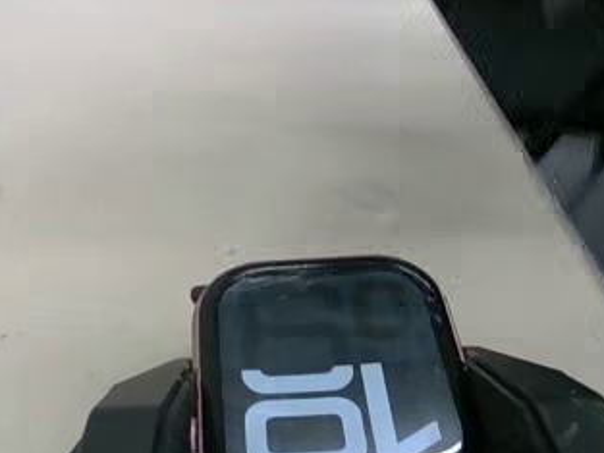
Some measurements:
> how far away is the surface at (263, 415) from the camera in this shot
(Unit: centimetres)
Approximately 8.8 cm.
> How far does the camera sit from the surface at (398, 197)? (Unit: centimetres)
Approximately 28.9 cm.
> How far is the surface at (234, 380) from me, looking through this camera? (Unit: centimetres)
Approximately 9.2 cm.
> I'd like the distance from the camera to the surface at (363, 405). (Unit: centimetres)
Approximately 9.0 cm.
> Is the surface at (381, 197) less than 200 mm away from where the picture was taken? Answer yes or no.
No.
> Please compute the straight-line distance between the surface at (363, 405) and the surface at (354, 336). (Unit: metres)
Approximately 0.011 m.
